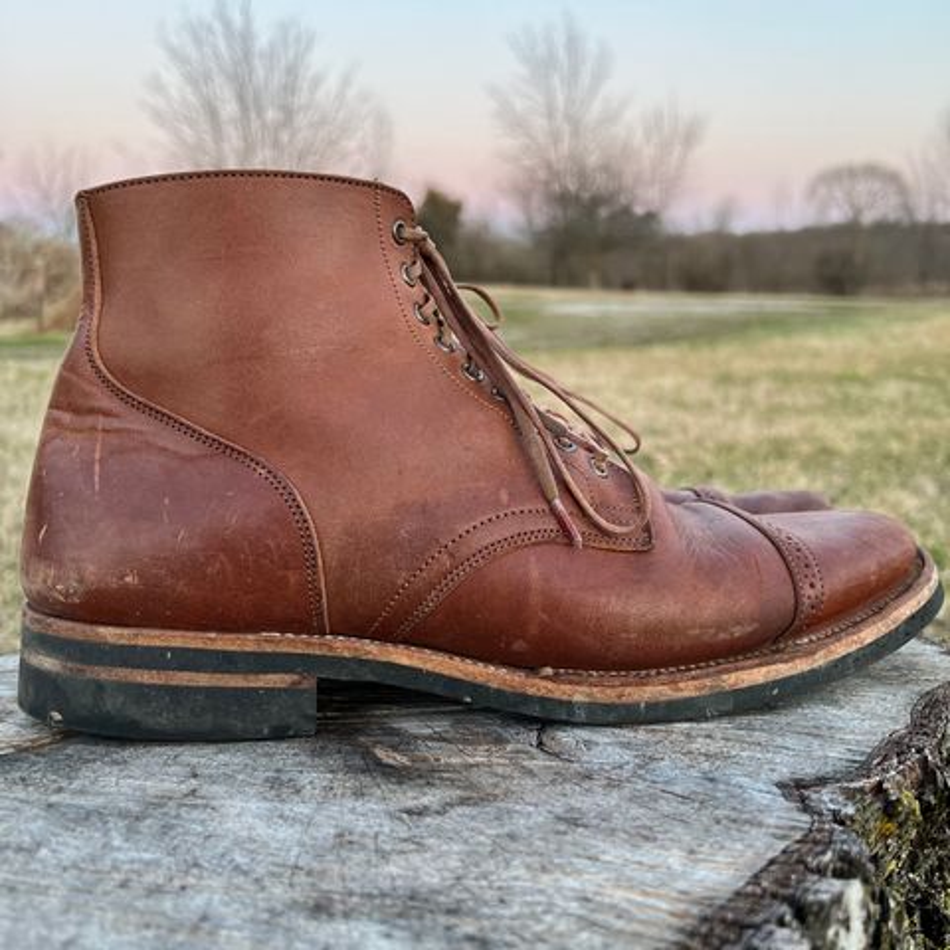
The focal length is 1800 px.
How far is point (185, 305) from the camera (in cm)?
58.1
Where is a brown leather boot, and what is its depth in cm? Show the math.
Position in the image: (384, 497)
Opposite edges: (52, 402), (891, 648)
Size in pixels = sqrt((891 - 52)^2 + (648 - 402)^2) = 874 px
Actual size ≈ 28.3 cm
Distance = focal length * actual size / size in pixels = 1800 * 28.3 / 874 = 58.3 cm
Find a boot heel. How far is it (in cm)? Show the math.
Position in the image: (165, 689)
Opposite edges: (22, 677), (315, 705)
Size in pixels = sqrt((315 - 22)^2 + (705 - 677)^2) = 294 px
Actual size ≈ 9.3 cm
Distance = focal length * actual size / size in pixels = 1800 * 9.3 / 294 = 56.9 cm
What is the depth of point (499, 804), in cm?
53.4
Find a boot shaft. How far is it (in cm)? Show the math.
Position in the image: (262, 416)
Opposite edges: (84, 256), (464, 565)
Size in pixels = sqrt((464 - 84)^2 + (565 - 256)^2) = 490 px
Actual size ≈ 15.8 cm
Distance = focal length * actual size / size in pixels = 1800 * 15.8 / 490 = 58.0 cm
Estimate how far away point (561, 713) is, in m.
0.589
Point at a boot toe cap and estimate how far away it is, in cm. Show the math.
Position in the image: (852, 561)
Opposite edges: (768, 521), (919, 570)
Size in pixels = sqrt((919 - 768)^2 + (570 - 521)^2) = 159 px
Actual size ≈ 5.7 cm
Distance = focal length * actual size / size in pixels = 1800 * 5.7 / 159 = 64.5 cm
